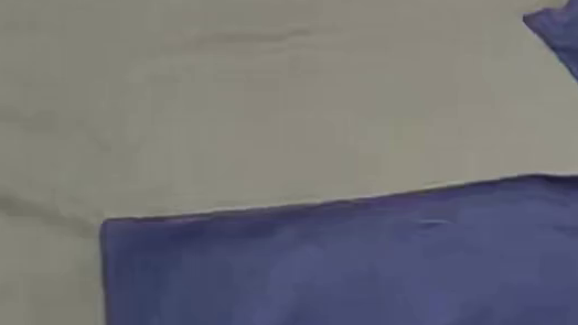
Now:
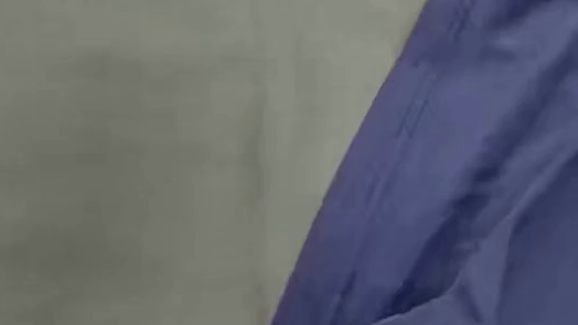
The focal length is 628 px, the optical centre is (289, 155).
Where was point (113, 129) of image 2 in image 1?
out of view
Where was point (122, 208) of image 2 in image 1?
out of view
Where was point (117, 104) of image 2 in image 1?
out of view
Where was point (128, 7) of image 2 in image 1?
out of view
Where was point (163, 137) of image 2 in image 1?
out of view
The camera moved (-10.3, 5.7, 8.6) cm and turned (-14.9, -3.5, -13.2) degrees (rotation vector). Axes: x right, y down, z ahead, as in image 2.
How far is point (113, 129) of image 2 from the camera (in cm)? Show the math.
In image 1: out of view, so can't triangulate
Depth by eye ≈ 19.6 cm
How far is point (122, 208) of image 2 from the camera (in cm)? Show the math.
In image 1: out of view, so can't triangulate
Depth by eye ≈ 18.3 cm
